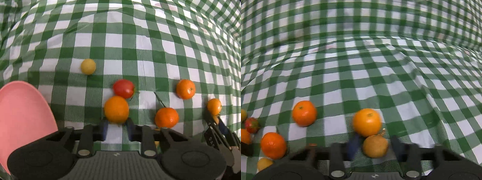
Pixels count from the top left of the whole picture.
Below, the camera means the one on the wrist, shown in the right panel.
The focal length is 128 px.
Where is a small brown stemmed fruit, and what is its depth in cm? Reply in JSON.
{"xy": [375, 146], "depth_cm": 13.9}
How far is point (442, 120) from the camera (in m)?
0.181
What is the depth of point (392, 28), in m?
0.438
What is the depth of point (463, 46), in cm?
53.3
